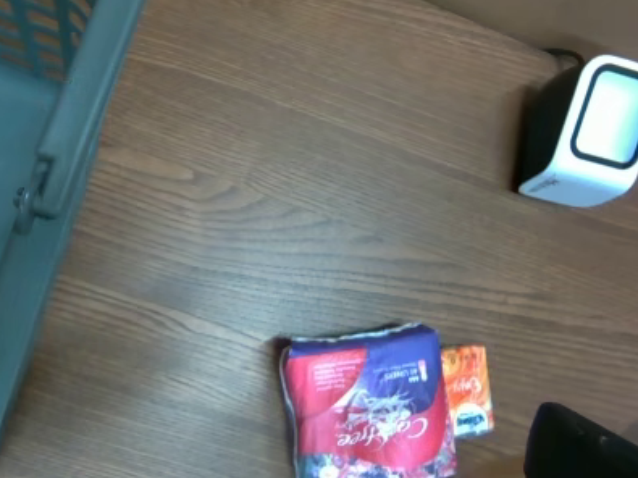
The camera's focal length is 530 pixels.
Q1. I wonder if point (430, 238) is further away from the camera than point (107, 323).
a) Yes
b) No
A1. a

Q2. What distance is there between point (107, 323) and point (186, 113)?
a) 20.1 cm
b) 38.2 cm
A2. a

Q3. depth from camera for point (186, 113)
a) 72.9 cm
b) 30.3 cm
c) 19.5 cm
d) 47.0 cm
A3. d

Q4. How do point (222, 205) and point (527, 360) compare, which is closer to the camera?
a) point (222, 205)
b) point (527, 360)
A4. a

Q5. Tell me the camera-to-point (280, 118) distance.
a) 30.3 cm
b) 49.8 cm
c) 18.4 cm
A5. b

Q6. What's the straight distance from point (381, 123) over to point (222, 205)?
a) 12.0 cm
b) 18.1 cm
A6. b

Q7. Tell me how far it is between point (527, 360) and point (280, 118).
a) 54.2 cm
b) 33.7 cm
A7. b

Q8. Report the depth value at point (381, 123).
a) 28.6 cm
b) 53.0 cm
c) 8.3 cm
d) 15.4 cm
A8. b

